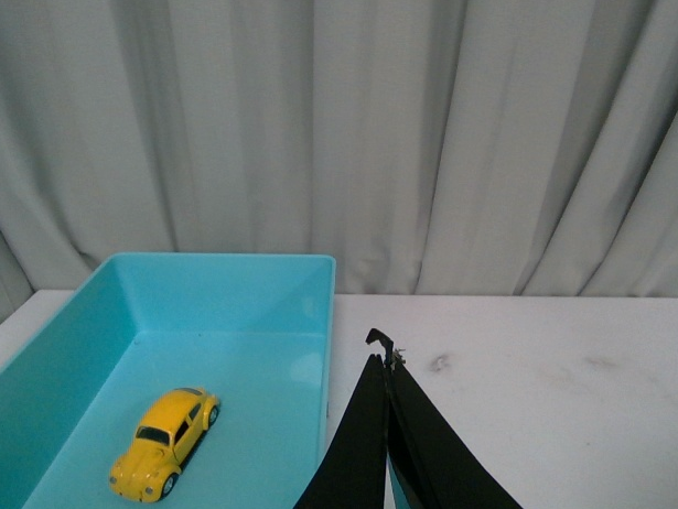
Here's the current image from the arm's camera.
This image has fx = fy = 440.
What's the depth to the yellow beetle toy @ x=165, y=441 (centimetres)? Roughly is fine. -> approx. 34 centimetres
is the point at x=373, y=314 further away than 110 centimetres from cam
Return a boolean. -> false
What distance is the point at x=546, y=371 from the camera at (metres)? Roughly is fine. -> approx. 0.47 metres
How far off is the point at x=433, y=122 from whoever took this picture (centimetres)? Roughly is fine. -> approx. 46 centimetres
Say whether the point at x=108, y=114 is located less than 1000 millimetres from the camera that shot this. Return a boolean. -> true
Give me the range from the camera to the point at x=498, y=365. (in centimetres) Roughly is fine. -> approx. 48 centimetres
